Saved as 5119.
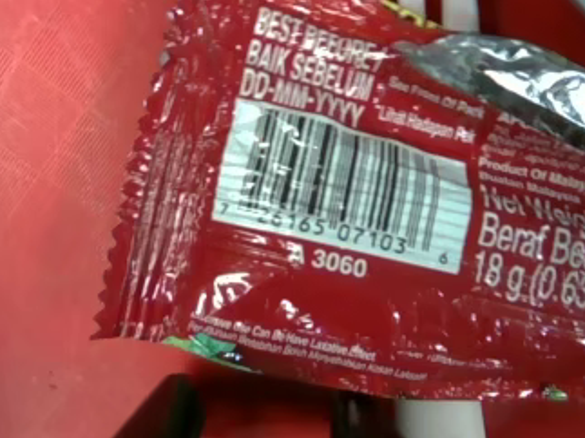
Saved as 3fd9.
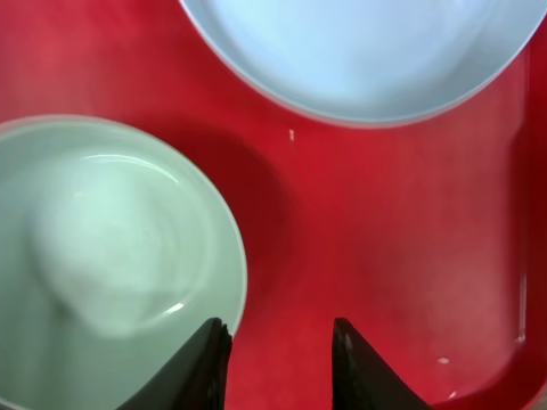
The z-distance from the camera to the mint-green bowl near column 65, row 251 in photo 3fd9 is 17.2 cm.
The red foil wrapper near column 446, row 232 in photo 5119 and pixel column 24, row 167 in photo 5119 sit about 6.6 cm from each other.
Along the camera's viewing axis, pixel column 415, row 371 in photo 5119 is 8.3 cm out.
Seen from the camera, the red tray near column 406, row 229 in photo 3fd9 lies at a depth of 20.2 cm.
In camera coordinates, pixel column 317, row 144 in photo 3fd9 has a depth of 18.7 cm.
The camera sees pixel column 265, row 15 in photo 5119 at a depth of 8.2 cm.
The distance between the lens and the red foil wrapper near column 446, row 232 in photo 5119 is 8.1 cm.
